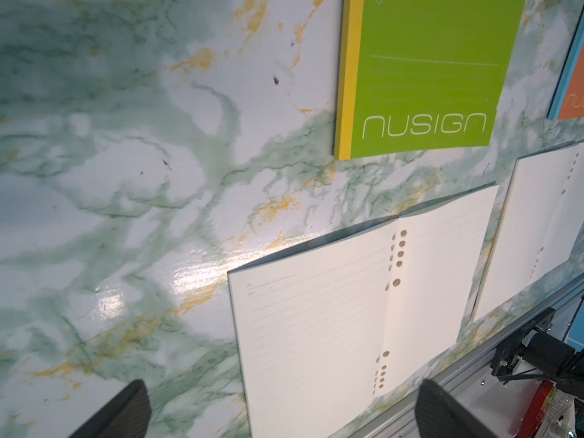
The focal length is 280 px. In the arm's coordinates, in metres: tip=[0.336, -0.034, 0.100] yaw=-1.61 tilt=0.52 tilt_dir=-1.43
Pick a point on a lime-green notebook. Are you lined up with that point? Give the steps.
Lime-green notebook: pixel (426, 53)
Going straight down, the gripper lands at: (202, 275)
Gap right in the image ≈ 0.158 m
Gap up in the image ≈ 0.118 m
Image right, in the arm's axes = (cos(yaw), sin(yaw)) = (cos(-1.61), sin(-1.61)) = (-0.039, -0.999)
Image up, in the arm's axes = (-sin(yaw), cos(yaw)) = (0.999, -0.039)
Move = gap right * image right + gap up * image up = 0.158 * (-0.039, -0.999) + 0.118 * (0.999, -0.039) = (0.112, -0.162) m
New position = tip + move = (0.336, -0.034) + (0.112, -0.162) = (0.448, -0.196) m
Length of the move = sqrt(0.112^2 + (-0.162)^2) = 0.197 m
Lined up (within 0.02 m)? 0.197 >= 0.02, so no
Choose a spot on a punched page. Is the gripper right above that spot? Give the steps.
Punched page: pixel (309, 302)
Going straight down, the gripper lands at: (202, 275)
Gap right in the image ≈ 0.079 m
Gap up in the image ≈ -0.043 m
Image right, in the arm's axes = (cos(yaw), sin(yaw)) = (cos(-1.61), sin(-1.61)) = (-0.039, -0.999)
Image up, in the arm's axes = (-sin(yaw), cos(yaw)) = (0.999, -0.039)
Move = gap right * image right + gap up * image up = 0.079 * (-0.039, -0.999) + (-0.043) * (0.999, -0.039) = (-0.046, -0.077) m
New position = tip + move = (0.336, -0.034) + (-0.046, -0.077) = (0.290, -0.111) m
Length of the move = sqrt((-0.046)^2 + (-0.077)^2) = 0.090 m
Lined up (within 0.02 m)? 0.090 >= 0.02, so no
